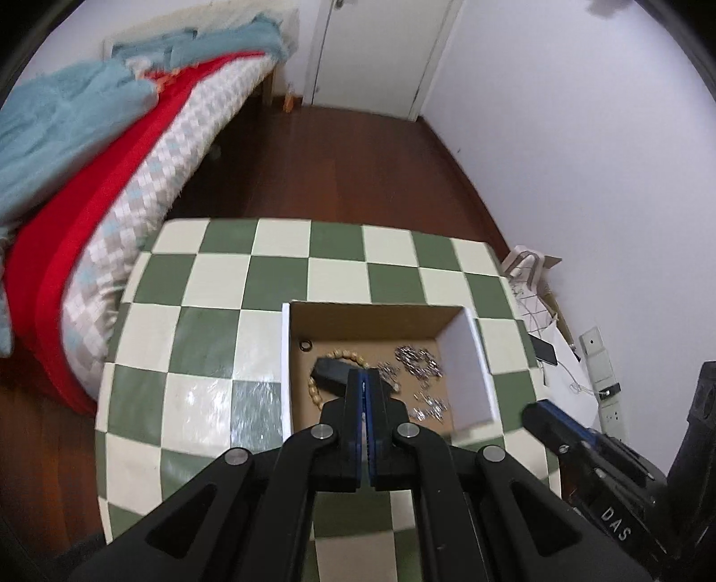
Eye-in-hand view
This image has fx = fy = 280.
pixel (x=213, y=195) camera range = 95.7 centimetres
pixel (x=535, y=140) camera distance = 81.3 centimetres
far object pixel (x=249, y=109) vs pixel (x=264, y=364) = pixel (x=249, y=109)
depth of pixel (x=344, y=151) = 133.1 centimetres
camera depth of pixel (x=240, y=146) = 119.3 centimetres
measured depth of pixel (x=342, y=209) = 106.4 centimetres
